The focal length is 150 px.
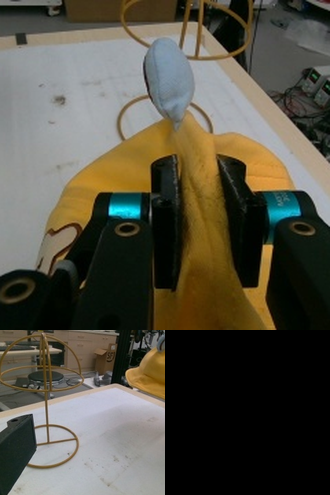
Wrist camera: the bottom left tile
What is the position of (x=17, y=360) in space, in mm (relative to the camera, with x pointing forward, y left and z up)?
(1907, 807, 648)

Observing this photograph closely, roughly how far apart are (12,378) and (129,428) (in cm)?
228.8

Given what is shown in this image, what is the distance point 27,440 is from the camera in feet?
0.27

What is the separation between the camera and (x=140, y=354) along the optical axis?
138.82 inches

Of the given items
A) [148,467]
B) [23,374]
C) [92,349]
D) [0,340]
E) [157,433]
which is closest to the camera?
[148,467]

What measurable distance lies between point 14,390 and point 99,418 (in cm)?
196.2

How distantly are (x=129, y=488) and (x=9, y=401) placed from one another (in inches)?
75.25

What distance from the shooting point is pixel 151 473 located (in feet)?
1.09

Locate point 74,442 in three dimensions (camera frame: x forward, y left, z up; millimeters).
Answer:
(408, 21, -81)

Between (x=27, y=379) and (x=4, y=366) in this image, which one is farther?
(x=27, y=379)

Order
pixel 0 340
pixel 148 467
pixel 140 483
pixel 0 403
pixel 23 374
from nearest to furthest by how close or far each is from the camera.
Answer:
pixel 140 483, pixel 148 467, pixel 0 403, pixel 23 374, pixel 0 340

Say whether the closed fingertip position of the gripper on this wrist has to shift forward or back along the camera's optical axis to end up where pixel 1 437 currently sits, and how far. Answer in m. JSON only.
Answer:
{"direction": "back", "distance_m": 0.049}

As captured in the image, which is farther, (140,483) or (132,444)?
(132,444)

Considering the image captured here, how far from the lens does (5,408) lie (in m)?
1.64

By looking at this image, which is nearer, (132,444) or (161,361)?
(161,361)

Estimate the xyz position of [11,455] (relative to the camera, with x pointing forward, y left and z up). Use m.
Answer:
(0.067, 0.031, -0.019)

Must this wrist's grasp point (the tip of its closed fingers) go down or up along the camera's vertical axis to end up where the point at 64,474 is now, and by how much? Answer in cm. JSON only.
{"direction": "down", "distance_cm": 12.5}

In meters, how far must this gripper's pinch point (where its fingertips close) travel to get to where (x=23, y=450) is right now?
0.06

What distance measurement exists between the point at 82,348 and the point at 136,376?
2831 mm

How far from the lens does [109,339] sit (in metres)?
3.21

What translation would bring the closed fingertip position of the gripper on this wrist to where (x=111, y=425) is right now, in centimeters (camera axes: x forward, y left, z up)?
(38.0, -7.9, -3.5)

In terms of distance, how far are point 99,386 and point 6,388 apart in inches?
55.89

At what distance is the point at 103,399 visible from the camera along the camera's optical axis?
66.7 cm

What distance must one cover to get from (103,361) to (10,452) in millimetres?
3111

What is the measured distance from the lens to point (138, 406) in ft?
2.08

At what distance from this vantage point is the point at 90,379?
2.77 m

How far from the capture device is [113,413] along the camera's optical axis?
56.3 centimetres
